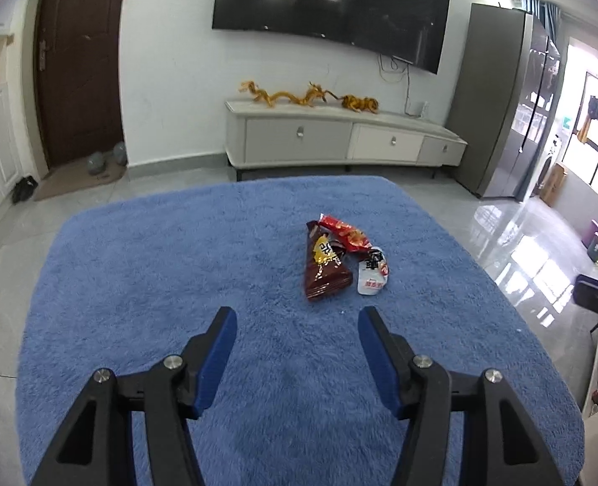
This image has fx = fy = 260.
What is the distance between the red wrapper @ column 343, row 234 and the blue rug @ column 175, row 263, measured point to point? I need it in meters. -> 0.190 m.
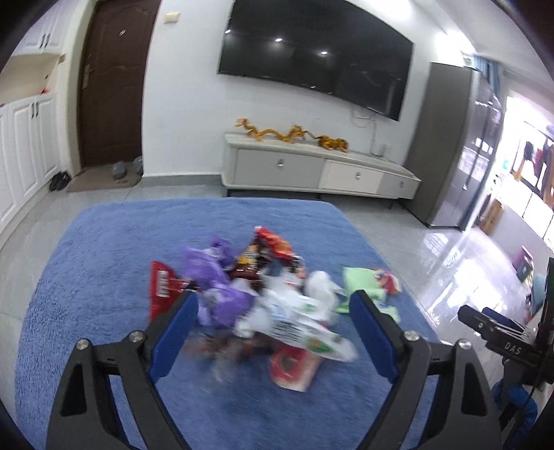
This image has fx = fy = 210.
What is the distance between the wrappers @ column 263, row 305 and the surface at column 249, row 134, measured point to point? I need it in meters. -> 1.346 m.
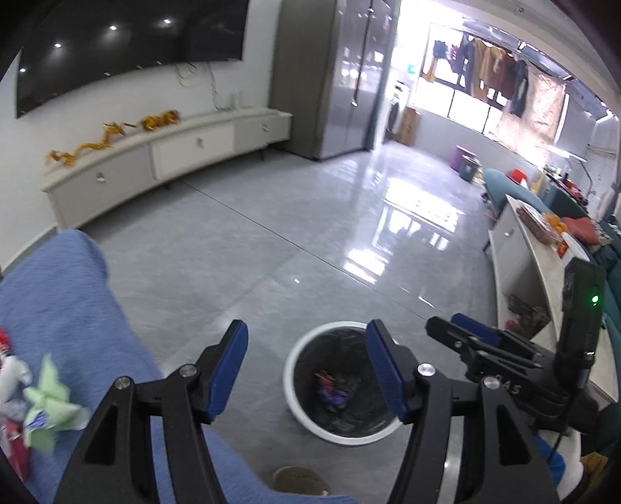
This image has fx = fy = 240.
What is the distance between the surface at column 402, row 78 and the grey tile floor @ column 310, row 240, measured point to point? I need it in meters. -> 3.356 m.
